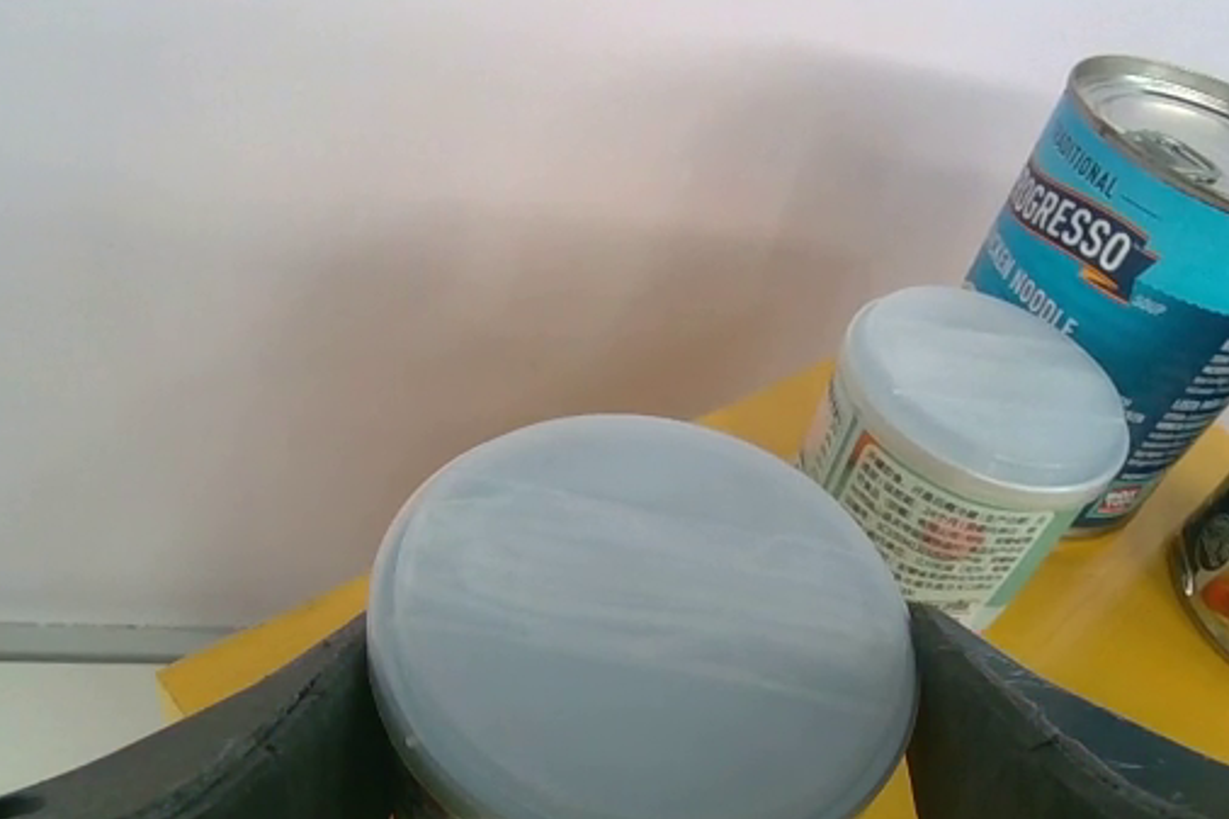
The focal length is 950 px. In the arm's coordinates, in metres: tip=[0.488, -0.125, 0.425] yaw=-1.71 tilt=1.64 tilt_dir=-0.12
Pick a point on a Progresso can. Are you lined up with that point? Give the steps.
Progresso can: pixel (1181, 215)
Where the gripper would land, going straight down: (653, 632)
Offset right in the image ≈ 0.115 m
Offset up in the image ≈ 0.108 m
Image right, in the arm's axes = (cos(yaw), sin(yaw)) = (cos(-1.71), sin(-1.71)) = (-0.139, -0.990)
Image up, in the arm's axes = (-sin(yaw), cos(yaw)) = (0.990, -0.139)
Move = offset right · image right + offset up · image up = 0.115 · (-0.139, -0.990) + 0.108 · (0.990, -0.139) = (0.091, -0.129) m
New position = tip + move = (0.488, -0.125) + (0.091, -0.129) = (0.579, -0.254) m
Length of the move = √(0.091² + (-0.129)²) = 0.158 m
Lined up (within 0.02 m)? 0.158 ≥ 0.02, so no
